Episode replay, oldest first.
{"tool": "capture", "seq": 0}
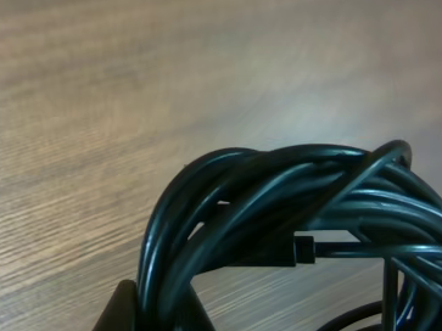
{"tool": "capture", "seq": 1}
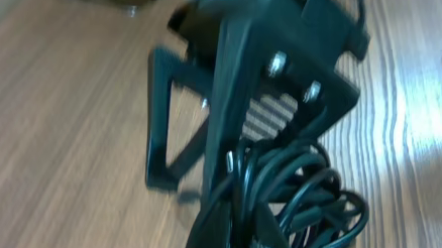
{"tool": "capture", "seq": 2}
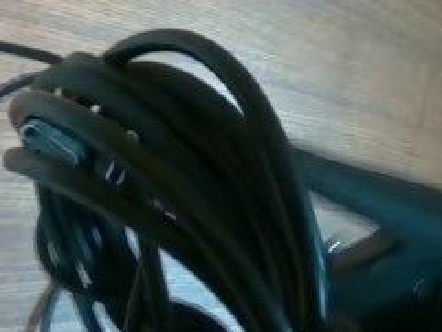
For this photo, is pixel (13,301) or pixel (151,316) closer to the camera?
pixel (151,316)
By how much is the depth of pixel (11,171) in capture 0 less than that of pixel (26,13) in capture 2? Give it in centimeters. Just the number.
4.8
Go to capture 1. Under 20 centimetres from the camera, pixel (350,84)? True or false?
true
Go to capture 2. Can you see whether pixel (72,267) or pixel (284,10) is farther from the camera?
pixel (284,10)
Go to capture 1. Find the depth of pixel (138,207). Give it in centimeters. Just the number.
37.3
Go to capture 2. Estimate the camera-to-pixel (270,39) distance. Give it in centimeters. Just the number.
34.2
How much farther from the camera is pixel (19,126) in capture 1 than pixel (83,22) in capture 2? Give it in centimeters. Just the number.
16.8
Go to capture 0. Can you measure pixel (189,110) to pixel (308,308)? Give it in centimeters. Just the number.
15.8
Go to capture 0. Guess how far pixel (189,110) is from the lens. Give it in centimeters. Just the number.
26.1
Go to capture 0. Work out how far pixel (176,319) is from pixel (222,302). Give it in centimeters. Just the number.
19.0
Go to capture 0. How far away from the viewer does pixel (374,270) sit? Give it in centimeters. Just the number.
31.0
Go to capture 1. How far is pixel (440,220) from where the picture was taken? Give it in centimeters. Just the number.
34.2
